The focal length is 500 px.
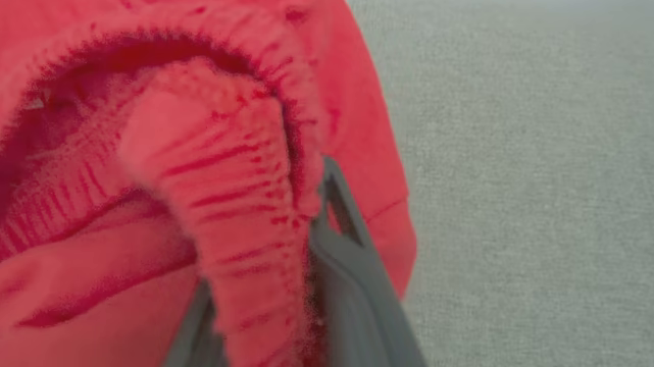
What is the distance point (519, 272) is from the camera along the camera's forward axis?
0.732ft

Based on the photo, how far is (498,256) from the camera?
0.744 feet

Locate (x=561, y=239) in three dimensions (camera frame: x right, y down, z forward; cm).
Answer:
(10.6, 2.5, 23.2)

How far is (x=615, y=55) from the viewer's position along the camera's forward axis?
12.10 inches

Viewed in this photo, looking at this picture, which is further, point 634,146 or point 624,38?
point 624,38

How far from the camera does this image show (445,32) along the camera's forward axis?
313 mm

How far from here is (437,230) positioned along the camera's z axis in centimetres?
23.2

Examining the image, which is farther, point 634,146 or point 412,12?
point 412,12

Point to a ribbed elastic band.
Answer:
(241,176)

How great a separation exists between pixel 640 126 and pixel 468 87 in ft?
0.297

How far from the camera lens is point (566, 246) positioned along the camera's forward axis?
0.757 ft

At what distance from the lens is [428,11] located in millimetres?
325

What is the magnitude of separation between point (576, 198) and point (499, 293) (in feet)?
0.216

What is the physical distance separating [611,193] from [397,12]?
165 mm

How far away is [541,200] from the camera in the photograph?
0.797ft

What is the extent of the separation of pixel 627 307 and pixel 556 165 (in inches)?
2.85

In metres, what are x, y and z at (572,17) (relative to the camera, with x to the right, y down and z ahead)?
(0.160, -0.108, 0.328)
